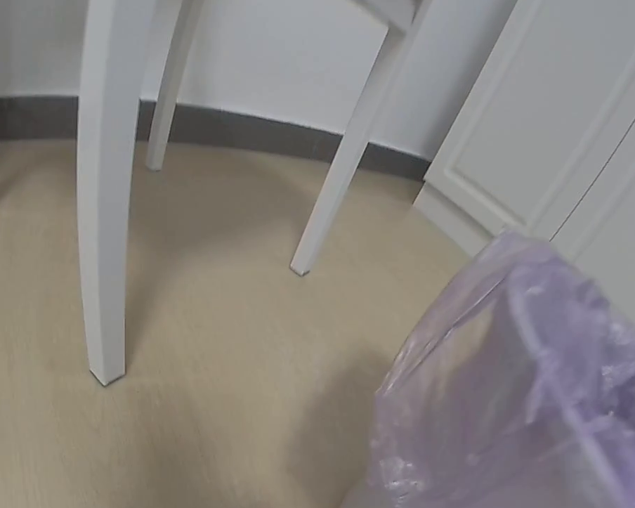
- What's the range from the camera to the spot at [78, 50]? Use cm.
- 60.1 cm.
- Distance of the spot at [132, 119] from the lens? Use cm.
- Maybe 18.7 cm.
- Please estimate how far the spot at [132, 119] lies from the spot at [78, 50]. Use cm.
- ~64.1 cm
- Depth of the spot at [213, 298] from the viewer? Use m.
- 0.435 m.
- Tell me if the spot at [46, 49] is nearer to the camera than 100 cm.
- yes
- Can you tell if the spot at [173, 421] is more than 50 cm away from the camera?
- no
